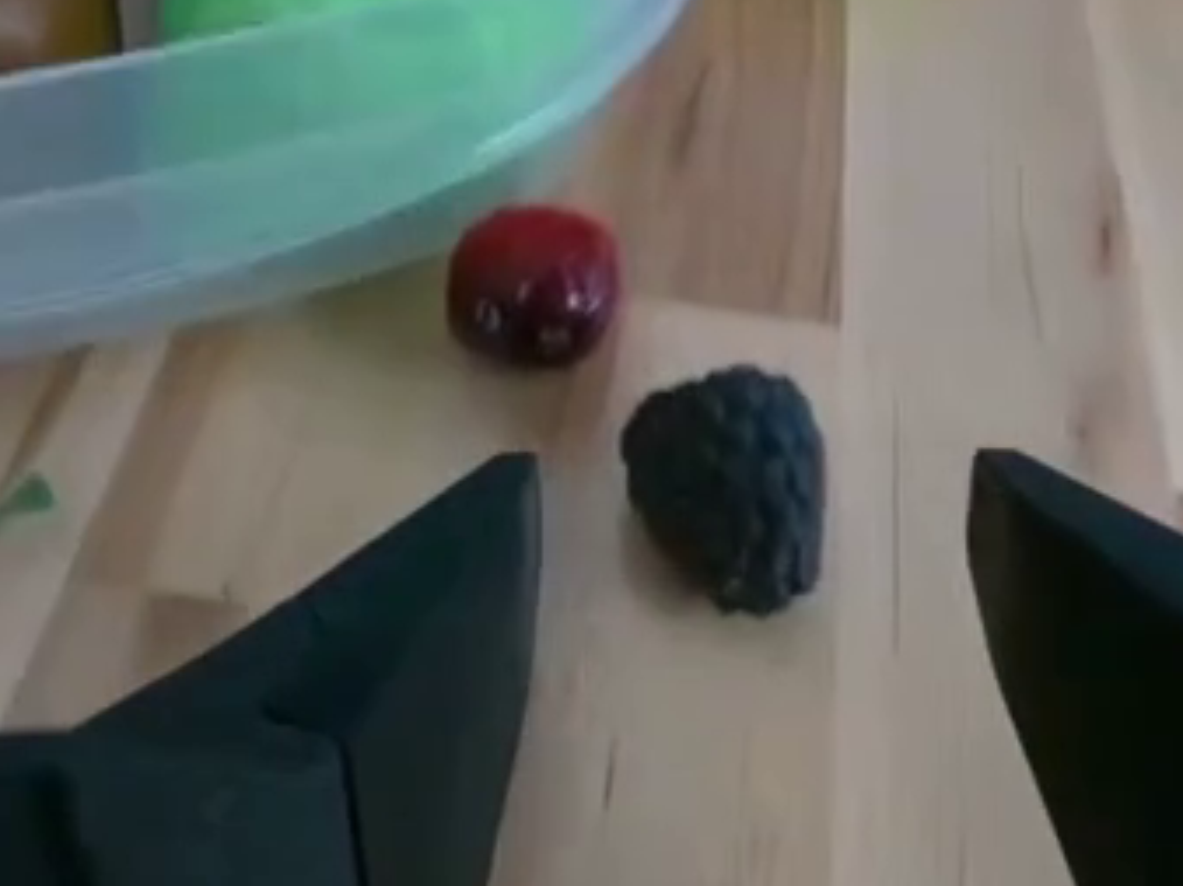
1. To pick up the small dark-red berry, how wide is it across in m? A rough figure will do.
0.02
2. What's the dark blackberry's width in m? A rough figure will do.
0.02
